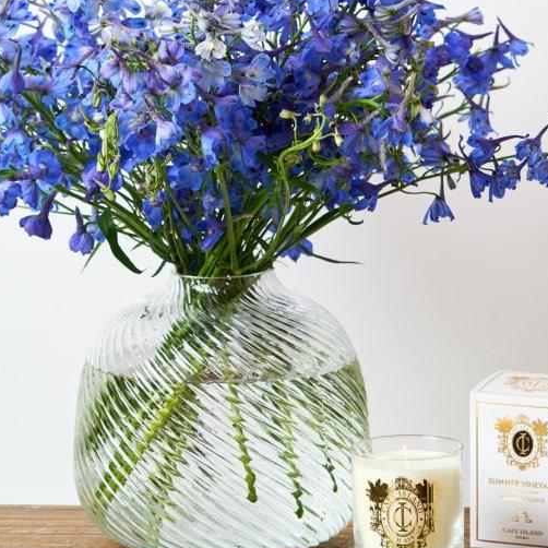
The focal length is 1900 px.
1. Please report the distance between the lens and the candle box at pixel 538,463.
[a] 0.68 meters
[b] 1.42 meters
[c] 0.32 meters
[b] 1.42 meters
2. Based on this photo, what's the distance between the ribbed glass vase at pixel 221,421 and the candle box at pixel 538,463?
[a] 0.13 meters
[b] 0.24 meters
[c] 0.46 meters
[b] 0.24 meters
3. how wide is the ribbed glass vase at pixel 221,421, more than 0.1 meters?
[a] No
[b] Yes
[b] Yes
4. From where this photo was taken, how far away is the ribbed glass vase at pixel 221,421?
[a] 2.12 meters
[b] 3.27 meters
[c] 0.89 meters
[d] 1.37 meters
[d] 1.37 meters
